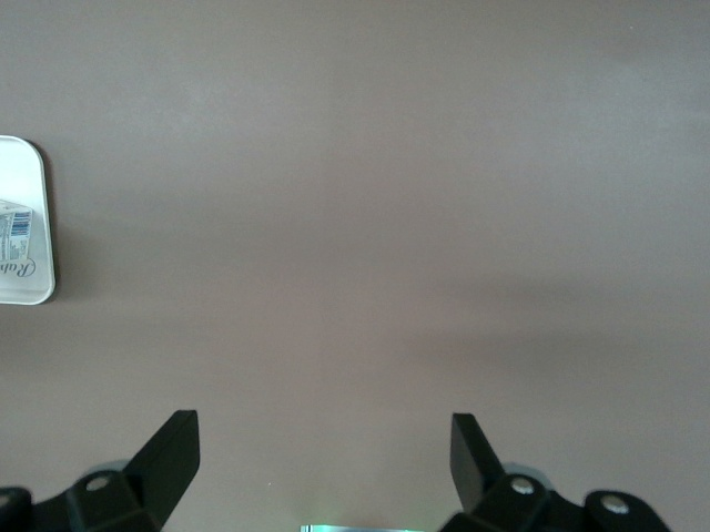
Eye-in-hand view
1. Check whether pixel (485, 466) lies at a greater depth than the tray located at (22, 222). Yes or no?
no
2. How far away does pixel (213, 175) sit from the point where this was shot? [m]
0.548 meters
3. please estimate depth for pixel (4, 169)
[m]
0.544 meters
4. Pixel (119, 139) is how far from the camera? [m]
0.541 meters
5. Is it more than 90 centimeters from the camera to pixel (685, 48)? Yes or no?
no
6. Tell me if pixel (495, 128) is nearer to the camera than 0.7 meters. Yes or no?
yes
